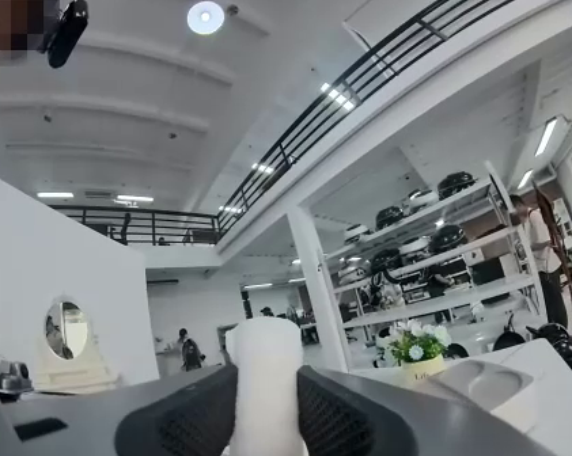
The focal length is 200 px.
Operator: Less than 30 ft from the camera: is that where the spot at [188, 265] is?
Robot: yes
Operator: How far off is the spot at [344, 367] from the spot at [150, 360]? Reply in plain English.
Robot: That's roughly 7 ft.
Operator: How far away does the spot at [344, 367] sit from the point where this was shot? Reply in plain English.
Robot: Roughly 7 ft.
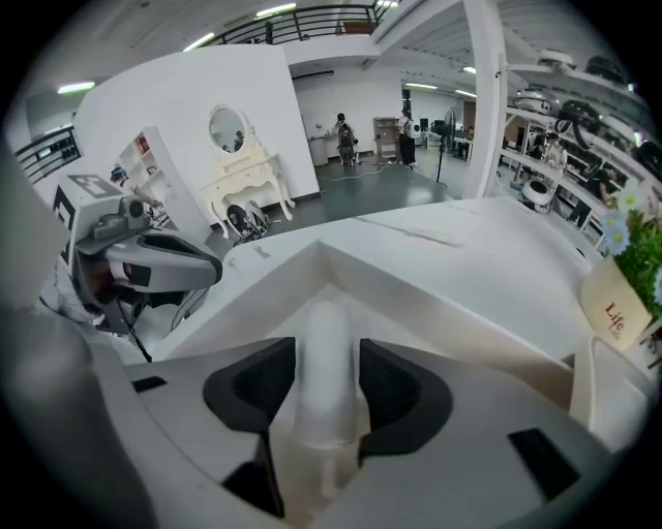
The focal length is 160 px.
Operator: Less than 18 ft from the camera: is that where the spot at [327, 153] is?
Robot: yes
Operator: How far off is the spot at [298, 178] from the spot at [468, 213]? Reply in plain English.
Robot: That's roughly 7 ft.
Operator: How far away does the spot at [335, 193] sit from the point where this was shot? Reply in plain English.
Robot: Roughly 8 ft.
